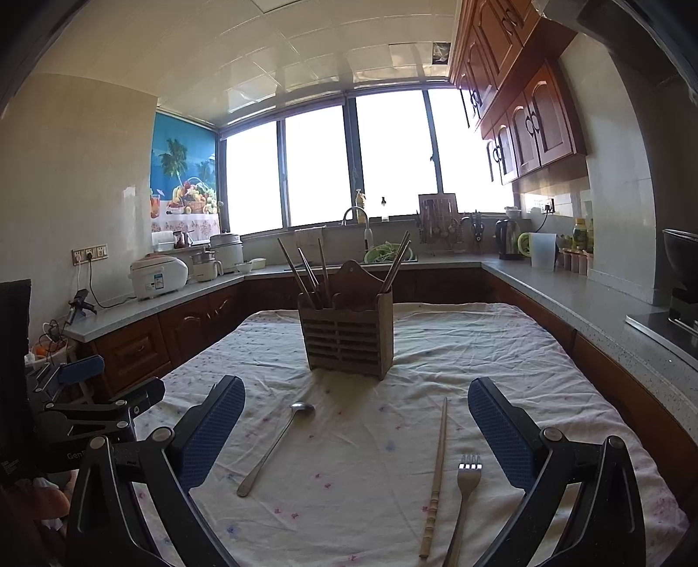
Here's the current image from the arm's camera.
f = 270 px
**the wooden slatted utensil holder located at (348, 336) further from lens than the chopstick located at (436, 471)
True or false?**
True.

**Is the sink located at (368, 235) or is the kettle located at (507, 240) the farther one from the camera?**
The sink.

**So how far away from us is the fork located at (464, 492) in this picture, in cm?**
Approximately 18.2 centimeters.

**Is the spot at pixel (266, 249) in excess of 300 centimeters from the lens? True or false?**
False.

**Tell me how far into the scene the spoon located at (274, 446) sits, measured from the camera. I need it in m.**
Approximately 0.278 meters.

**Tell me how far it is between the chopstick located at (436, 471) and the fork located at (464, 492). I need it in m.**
Approximately 0.044 meters.

